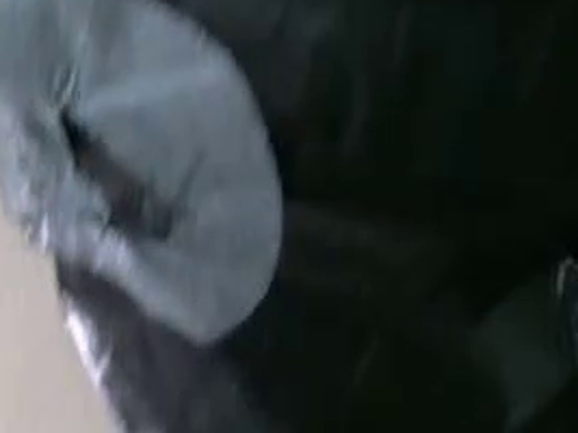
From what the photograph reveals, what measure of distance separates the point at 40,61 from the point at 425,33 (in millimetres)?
72

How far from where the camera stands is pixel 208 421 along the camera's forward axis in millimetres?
175

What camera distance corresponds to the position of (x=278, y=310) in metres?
0.150

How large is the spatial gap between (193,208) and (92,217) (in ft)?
0.070

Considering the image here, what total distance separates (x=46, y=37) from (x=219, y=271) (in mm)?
49

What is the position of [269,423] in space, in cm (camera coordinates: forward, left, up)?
(16.8, 0.5, -3.7)

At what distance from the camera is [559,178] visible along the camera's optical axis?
12.4 centimetres

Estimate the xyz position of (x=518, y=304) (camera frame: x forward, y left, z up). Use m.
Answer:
(0.135, -0.040, -0.012)

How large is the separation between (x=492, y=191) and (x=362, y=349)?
37mm

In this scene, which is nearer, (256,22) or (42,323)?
(256,22)

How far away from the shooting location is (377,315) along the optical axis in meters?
0.143

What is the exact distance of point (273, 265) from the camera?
0.471ft

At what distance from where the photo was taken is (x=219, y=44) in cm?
12.9

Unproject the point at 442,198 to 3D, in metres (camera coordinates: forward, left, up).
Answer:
(0.129, -0.026, 0.002)

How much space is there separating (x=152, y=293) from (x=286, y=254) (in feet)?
0.094

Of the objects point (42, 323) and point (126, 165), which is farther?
point (42, 323)

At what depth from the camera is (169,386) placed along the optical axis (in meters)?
0.175

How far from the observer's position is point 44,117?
5.31 inches

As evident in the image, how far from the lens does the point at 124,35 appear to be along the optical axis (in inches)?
5.17
